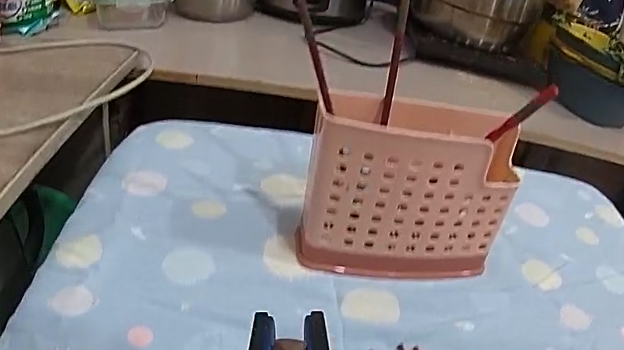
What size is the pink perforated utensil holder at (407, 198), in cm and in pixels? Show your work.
True size ≈ 15.9 cm
Edges: (399, 278), (422, 102)
Apparent size = √((422 − 399)² + (278 − 102)²) = 177 px
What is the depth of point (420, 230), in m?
0.404
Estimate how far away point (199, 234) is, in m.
0.445
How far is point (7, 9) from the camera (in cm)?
67.8
